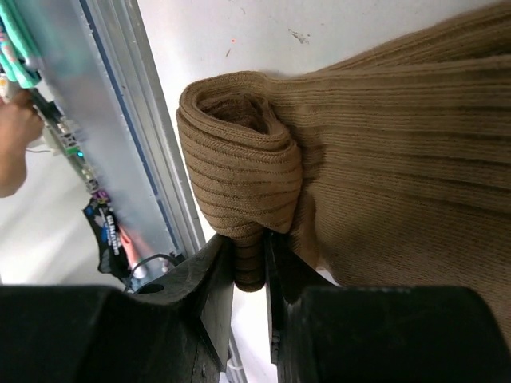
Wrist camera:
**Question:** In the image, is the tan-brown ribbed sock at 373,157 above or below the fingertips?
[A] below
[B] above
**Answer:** B

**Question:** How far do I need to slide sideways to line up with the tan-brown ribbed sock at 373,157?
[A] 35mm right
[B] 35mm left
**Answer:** A

